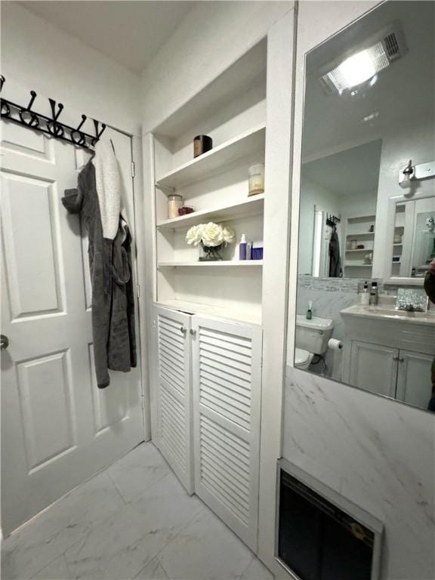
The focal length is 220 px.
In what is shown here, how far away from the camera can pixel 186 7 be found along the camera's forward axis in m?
1.04

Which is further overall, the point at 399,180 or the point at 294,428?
the point at 294,428

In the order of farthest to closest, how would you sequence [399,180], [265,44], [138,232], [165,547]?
1. [138,232]
2. [165,547]
3. [265,44]
4. [399,180]

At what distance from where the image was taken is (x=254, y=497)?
993 millimetres

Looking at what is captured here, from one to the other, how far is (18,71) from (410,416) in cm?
202

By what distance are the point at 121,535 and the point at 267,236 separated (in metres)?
1.59

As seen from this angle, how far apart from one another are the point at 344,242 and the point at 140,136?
144cm

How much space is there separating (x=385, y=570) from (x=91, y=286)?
1616 mm

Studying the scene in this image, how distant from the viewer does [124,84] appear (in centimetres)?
136

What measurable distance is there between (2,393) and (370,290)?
5.31ft

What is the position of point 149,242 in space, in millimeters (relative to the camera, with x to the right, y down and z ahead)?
(-448, -318, 1478)

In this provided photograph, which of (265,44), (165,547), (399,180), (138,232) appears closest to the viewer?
(399,180)

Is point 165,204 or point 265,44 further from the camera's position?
point 165,204

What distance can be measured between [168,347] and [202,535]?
929 mm

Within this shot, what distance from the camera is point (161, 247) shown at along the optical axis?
1492mm

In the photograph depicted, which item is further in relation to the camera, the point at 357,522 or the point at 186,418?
the point at 186,418

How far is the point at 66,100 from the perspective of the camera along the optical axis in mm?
1167

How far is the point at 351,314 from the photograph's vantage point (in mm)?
736

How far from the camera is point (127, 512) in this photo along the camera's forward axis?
1.20 m

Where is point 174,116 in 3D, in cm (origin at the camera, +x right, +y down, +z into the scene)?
(-24, -95, 122)

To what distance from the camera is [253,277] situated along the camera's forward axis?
1178mm

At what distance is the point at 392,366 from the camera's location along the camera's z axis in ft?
2.15

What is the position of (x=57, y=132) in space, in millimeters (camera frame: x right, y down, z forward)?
(-817, -801, 1135)
